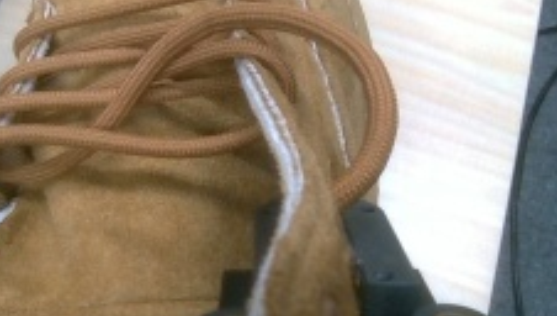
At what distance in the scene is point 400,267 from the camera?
8.4cm

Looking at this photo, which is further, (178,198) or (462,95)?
(462,95)

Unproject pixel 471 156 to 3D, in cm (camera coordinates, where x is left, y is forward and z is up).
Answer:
(-10.1, 28.4, 0.0)

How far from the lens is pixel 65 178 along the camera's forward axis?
17.9 centimetres

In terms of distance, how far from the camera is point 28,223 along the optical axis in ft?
0.574

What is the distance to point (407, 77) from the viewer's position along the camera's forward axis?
29.1 centimetres

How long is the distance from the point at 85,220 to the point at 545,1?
1.147 meters

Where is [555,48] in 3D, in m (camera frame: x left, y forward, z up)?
(-0.539, 1.072, 0.211)

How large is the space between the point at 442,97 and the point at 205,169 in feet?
0.530

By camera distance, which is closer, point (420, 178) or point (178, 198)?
point (178, 198)

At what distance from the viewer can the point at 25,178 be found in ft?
0.574

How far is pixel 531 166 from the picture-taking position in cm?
99.9

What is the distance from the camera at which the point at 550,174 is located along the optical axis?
1.000 meters

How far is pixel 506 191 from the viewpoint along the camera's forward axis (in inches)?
11.07

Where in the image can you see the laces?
(200, 80)

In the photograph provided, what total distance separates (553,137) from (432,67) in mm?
845

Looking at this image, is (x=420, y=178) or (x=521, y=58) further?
(x=521, y=58)

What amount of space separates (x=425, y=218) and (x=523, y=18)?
0.432ft
